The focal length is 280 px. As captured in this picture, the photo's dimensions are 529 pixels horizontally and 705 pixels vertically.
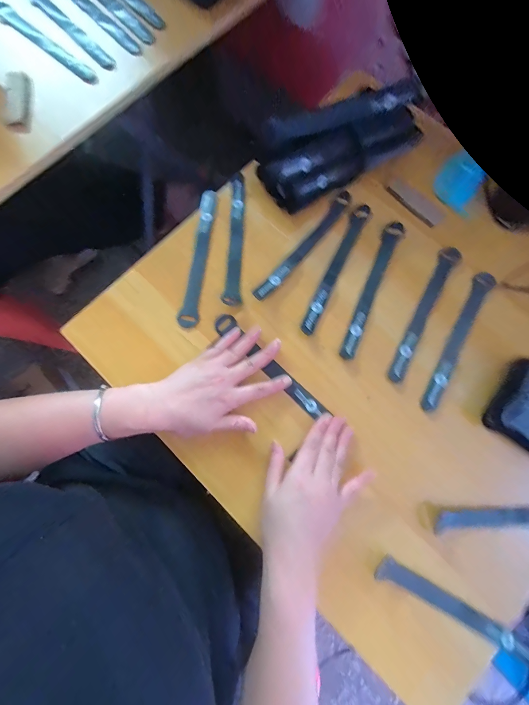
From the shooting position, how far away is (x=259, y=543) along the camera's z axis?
0.952ft

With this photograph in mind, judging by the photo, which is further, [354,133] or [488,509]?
[354,133]

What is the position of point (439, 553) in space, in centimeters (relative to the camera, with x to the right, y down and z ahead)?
(18.7, 21.5, 30.5)

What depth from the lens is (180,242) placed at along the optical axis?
0.393 meters

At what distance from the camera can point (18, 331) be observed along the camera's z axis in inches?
27.70

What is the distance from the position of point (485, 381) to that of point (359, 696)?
36.20 inches

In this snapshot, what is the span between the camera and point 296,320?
1.193 feet

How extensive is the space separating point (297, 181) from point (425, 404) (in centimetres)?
31.9

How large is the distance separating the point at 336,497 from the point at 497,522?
191mm

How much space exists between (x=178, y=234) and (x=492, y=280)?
0.434m

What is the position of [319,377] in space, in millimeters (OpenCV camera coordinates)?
(68, 31, 349)

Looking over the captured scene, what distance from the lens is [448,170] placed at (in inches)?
16.88

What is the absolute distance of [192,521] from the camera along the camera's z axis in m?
0.334

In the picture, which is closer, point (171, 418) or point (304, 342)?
point (171, 418)

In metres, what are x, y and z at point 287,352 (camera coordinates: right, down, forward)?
(0.028, 0.000, 0.352)

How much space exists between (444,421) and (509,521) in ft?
0.408

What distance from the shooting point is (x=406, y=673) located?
11.47 inches

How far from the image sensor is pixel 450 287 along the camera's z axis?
38.7 cm

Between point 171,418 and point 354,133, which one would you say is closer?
point 171,418

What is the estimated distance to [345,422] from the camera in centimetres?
33.1

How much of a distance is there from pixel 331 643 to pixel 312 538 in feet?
2.368
